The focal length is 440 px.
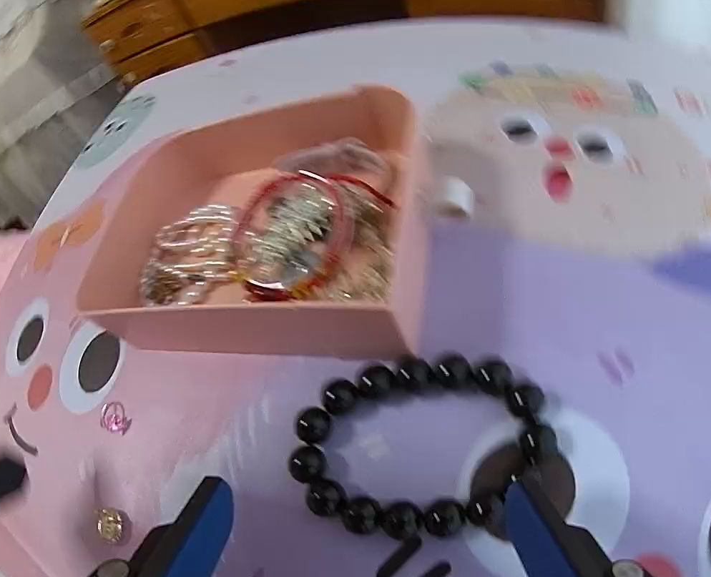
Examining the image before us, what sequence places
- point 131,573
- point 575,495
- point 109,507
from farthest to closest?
point 109,507 > point 575,495 > point 131,573

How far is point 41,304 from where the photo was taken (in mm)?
299

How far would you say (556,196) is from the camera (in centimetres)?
20.2

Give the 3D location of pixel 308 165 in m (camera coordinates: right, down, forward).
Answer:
(-0.026, -0.069, 0.237)

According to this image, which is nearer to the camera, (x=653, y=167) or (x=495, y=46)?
(x=653, y=167)

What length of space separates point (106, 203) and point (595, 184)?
0.366 m

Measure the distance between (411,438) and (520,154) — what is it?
16.3 cm

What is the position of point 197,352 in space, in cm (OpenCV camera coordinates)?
(-8.3, 3.1, 21.7)

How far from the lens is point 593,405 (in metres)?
0.147

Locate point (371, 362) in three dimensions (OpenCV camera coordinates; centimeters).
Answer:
(0.7, 3.2, 18.5)

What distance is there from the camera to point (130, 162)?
14.07 inches

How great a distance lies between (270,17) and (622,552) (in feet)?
3.404

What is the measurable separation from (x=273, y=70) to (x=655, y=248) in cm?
33.3

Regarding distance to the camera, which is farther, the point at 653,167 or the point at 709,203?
the point at 653,167

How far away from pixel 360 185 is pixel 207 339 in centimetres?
10.2

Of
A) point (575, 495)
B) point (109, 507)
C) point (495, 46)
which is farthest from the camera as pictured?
point (495, 46)

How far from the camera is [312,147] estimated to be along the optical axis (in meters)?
0.251

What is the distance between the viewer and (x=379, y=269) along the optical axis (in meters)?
0.201

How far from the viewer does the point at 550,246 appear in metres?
0.189

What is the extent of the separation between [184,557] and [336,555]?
0.092 m

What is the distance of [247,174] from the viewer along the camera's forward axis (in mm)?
276

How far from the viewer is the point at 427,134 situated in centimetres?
25.1
